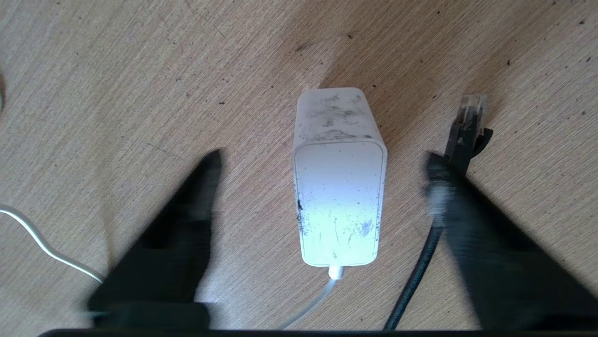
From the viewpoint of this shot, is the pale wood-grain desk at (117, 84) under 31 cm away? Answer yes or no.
yes
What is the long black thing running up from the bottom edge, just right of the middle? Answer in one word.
Cable
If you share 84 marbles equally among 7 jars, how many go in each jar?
Each jar gets 12 marbles.
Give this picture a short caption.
A robot gripper hovers over a white plastic device and some cables on a wooden surface.
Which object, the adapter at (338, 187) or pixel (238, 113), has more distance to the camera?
pixel (238, 113)
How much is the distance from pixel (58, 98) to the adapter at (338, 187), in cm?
15.2
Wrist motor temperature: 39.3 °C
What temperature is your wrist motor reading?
39.3 °C
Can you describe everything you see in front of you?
I'm looking down at a light wood-grain surface with a scuffed white plastic device that has a thin white cable coming out of it. To its right is a black cable with a clear plastic plug, and another white cable curves in from the left. Dark, blurry gripper fingers reach in from the lower left and lower right.
